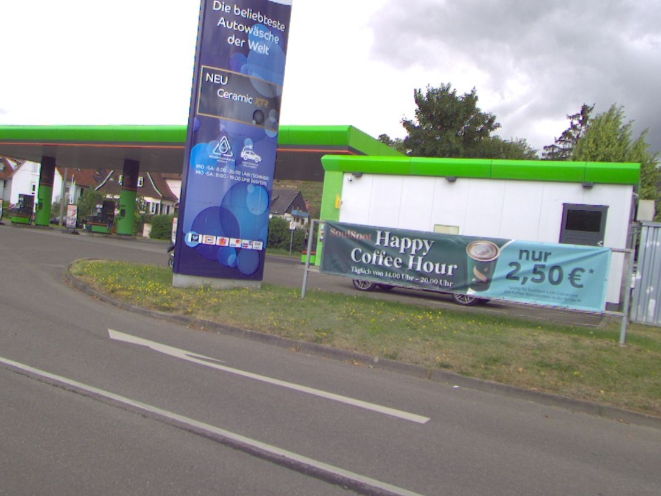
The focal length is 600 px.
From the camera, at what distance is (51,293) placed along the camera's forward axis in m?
11.5

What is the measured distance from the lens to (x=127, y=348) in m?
7.71

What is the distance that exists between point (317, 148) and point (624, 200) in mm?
10631

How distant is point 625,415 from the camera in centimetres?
718

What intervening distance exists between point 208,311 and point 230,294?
1.45 m

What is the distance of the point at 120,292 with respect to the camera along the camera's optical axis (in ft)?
38.1

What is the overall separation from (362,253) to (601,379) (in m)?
4.82

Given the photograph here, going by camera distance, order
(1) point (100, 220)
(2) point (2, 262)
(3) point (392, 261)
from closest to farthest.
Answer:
(3) point (392, 261) < (2) point (2, 262) < (1) point (100, 220)

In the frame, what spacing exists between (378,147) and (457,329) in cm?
1622

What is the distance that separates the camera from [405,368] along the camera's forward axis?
27.1 feet

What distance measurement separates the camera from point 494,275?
34.6ft

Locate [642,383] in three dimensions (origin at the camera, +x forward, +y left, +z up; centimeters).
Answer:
(796, -390, -165)

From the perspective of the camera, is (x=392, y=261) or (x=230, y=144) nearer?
(x=392, y=261)

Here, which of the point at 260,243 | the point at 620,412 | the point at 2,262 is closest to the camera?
the point at 620,412

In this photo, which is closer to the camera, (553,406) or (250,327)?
(553,406)

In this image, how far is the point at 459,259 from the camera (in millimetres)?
10864

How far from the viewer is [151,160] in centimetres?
3276

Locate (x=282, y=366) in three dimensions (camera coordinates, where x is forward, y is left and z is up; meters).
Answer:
(7.83, 0.63, -1.50)

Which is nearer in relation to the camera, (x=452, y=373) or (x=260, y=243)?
(x=452, y=373)

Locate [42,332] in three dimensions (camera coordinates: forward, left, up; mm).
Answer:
(7971, 3997, -1124)

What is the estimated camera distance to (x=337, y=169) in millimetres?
23121

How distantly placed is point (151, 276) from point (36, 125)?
22.5m

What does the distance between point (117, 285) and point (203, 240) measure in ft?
6.57
